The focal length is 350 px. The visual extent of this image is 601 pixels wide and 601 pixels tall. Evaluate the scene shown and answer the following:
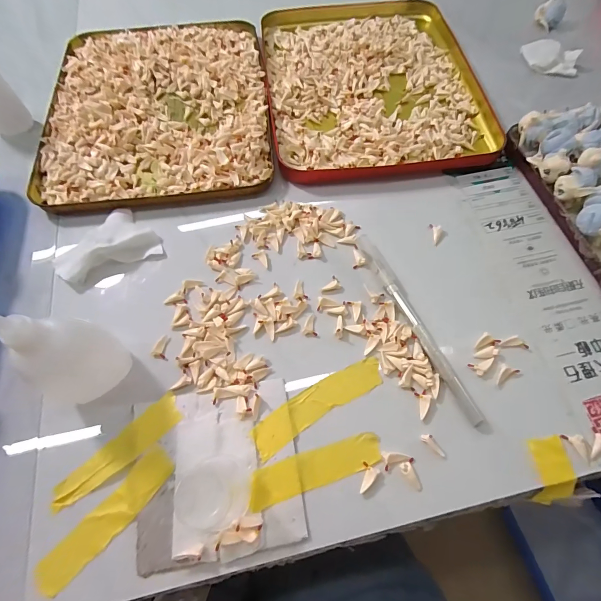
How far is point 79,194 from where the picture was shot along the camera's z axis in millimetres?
284

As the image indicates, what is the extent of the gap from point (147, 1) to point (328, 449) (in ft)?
2.054

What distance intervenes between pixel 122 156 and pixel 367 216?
22.1cm

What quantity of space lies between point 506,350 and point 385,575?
25.9cm

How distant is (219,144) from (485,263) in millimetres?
236

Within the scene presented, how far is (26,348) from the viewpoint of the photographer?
17.0 centimetres

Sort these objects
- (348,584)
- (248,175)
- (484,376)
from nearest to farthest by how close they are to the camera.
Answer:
1. (484,376)
2. (248,175)
3. (348,584)

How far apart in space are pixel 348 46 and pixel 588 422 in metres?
0.394

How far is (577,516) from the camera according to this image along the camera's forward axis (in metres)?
0.807

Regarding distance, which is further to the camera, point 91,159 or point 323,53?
point 323,53

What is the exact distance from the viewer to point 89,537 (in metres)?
0.194

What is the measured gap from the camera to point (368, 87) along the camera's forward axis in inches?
13.80

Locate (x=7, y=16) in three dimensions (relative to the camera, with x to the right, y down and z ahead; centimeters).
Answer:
(-35.2, -34.2, 42.2)

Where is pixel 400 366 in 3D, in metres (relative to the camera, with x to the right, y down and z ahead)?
(0.065, 0.043, 0.230)

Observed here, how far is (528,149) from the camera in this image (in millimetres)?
305

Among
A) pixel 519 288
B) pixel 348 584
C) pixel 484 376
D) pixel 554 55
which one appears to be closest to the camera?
pixel 484 376

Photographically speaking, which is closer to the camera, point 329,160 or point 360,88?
point 329,160

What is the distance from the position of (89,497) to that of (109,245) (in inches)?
6.71

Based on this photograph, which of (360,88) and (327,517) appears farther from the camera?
(360,88)

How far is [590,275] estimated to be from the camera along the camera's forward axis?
0.259 meters

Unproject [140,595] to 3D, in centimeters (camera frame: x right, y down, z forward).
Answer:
(-8.3, 15.4, 18.2)

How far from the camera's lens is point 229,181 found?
0.947 ft

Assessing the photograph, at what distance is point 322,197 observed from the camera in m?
0.297
